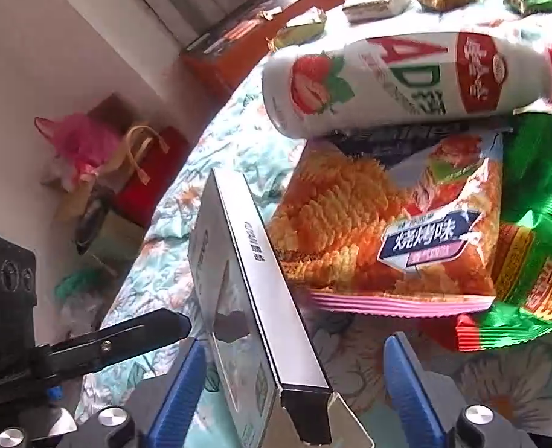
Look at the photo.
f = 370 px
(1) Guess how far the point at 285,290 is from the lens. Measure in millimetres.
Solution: 160
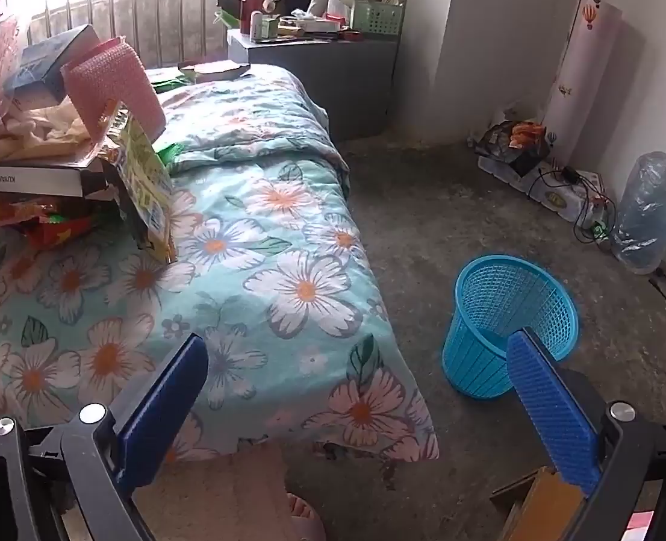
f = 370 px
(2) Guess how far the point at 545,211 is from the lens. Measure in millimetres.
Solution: 1198
